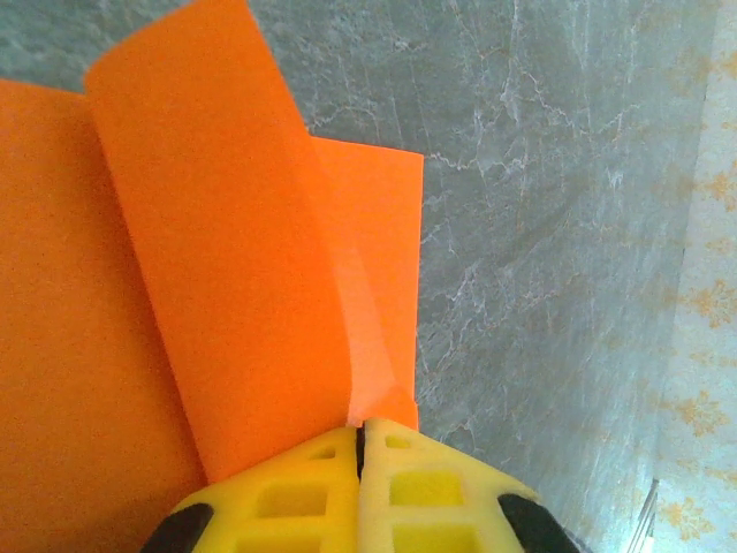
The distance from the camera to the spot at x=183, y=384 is 6.5cm.
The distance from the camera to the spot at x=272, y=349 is 7.1cm.
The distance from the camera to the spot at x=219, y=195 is 6.1cm.
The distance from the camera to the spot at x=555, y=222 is 17.9cm.
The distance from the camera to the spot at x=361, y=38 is 8.6cm.
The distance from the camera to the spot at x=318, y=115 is 8.0cm.
